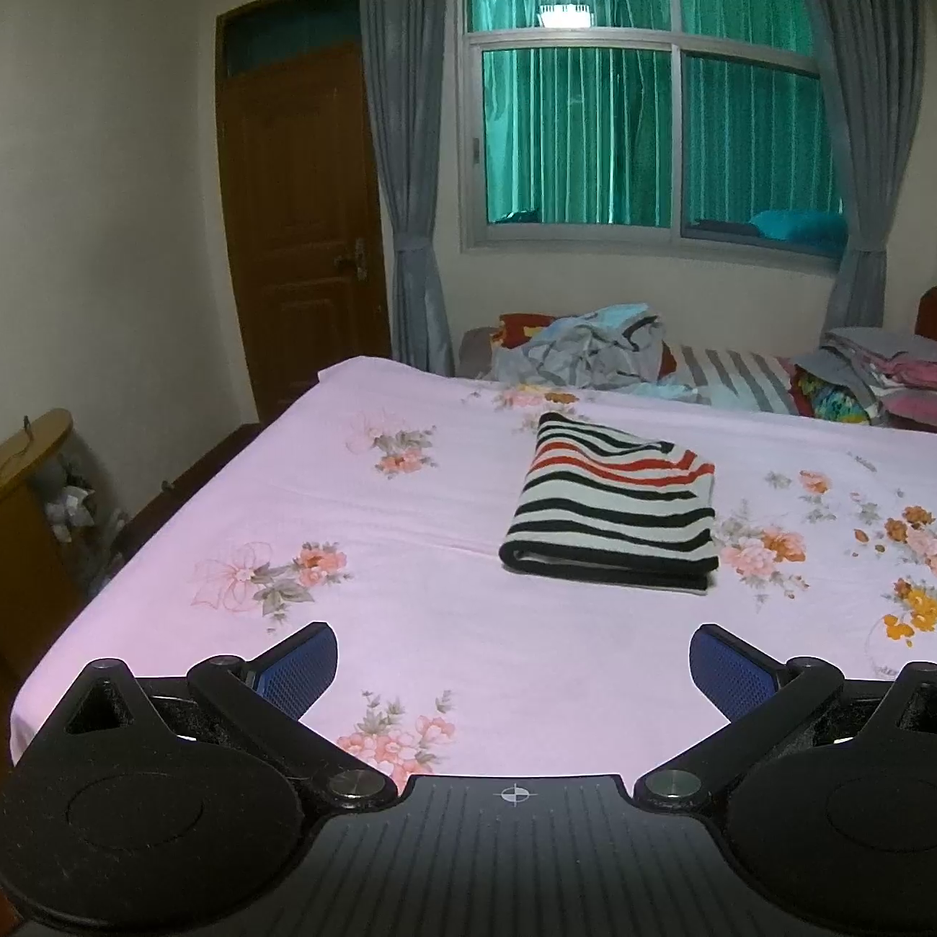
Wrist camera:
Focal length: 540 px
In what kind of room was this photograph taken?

The photograph was taken in a bedroom.

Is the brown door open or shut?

The brown door is shut.

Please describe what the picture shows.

The picture shows a black two-fingered gripper in front of a bed with a pink floral sheet, on which lies a folded striped textile, with a door, a curtained window and piles of fabric in the background.

Before the grasp: does the folded striped garment at pixel x=614, y=505 fit within a 40 cm grip aperture? Answer yes or no.

Yes

